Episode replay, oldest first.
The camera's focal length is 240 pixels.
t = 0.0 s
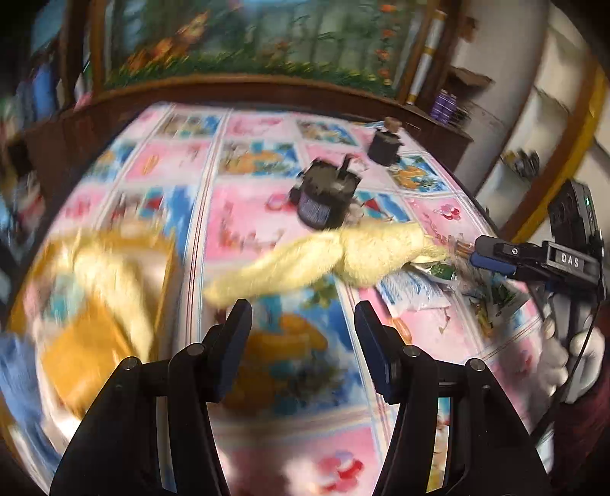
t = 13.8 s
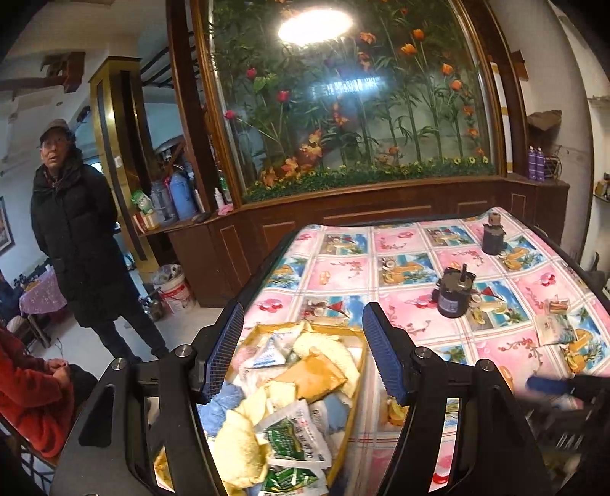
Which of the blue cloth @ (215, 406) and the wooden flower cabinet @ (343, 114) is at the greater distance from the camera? Between the blue cloth @ (215, 406) and the wooden flower cabinet @ (343, 114), the one lying at greater depth is the wooden flower cabinet.
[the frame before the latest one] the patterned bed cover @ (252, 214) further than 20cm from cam yes
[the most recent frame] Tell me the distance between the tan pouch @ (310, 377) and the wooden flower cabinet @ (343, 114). From the tan pouch @ (310, 377) to the wooden flower cabinet @ (343, 114) it is 134.6cm.
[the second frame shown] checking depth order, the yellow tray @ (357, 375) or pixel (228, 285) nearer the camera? Of the yellow tray @ (357, 375) and pixel (228, 285), the lower depth value goes to the yellow tray @ (357, 375).
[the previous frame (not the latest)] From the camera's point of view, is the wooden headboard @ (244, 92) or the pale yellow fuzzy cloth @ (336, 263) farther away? Of the pale yellow fuzzy cloth @ (336, 263) and the wooden headboard @ (244, 92), the more distant from the viewpoint is the wooden headboard.
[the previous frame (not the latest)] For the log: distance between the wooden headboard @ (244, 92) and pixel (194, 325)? Between the wooden headboard @ (244, 92) and pixel (194, 325), the distance is 117.9cm.
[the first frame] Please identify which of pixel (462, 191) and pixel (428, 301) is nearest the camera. Of pixel (462, 191) and pixel (428, 301), the one in front from the camera's view is pixel (428, 301).
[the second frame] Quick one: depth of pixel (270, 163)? Pixel (270, 163) has a depth from the camera of 141.7cm.
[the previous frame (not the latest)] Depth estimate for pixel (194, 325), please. The estimated depth of pixel (194, 325) from the camera is 17.2cm.
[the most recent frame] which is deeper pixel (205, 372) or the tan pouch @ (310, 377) Of the two, pixel (205, 372) and the tan pouch @ (310, 377), the farther is the tan pouch @ (310, 377).
